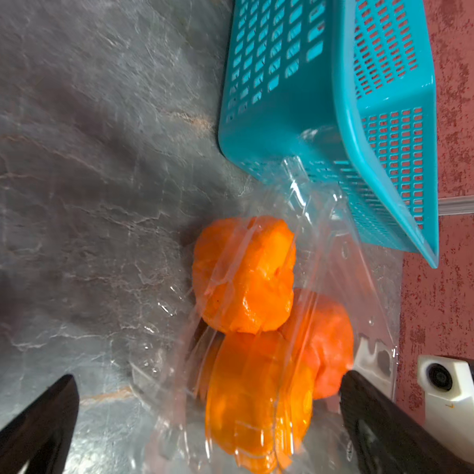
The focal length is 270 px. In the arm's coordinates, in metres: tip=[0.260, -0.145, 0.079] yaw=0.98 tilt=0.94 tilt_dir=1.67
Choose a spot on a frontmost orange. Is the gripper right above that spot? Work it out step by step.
Frontmost orange: at (243, 275)
Spot straight below the gripper: (116, 341)
Error right in the picture ≈ 0.041 m
Error up in the picture ≈ 0.034 m
Picture right, in the arm's axes = (cos(yaw), sin(yaw)) = (cos(0.98), sin(0.98)) = (0.557, 0.830)
Picture up, in the arm's axes = (-sin(yaw), cos(yaw)) = (-0.830, 0.557)
Move = error right * picture right + error up * picture up = 0.041 * (0.557, 0.830) + 0.034 * (-0.830, 0.557) = (-0.005, 0.053) m
Target = tip + move = (0.260, -0.145) + (-0.005, 0.053) = (0.255, -0.092) m
Length of the move = sqrt((-0.005)^2 + 0.053^2) = 0.053 m
Lined up (within 0.02 m)? 0.053 >= 0.02, so no
